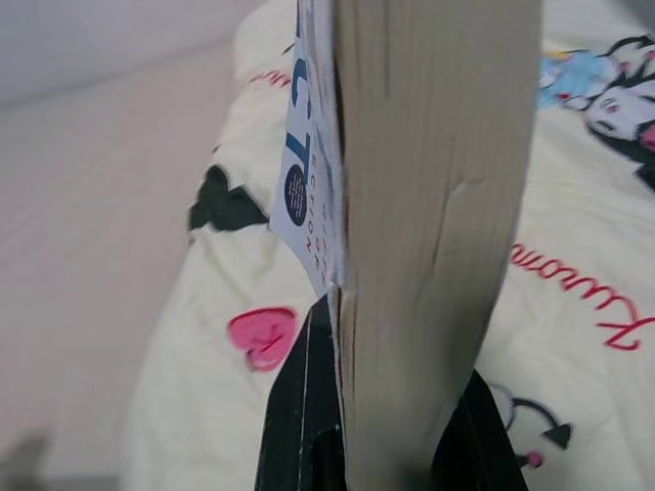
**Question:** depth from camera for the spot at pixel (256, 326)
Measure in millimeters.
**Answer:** ~412 mm

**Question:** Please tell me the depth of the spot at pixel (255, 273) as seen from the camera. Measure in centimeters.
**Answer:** ~45.8 cm

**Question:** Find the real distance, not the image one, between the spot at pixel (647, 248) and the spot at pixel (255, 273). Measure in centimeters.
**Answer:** ~37.6 cm

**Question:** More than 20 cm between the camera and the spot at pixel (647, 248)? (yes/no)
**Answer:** Yes

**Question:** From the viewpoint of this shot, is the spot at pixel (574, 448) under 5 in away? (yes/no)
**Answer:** No

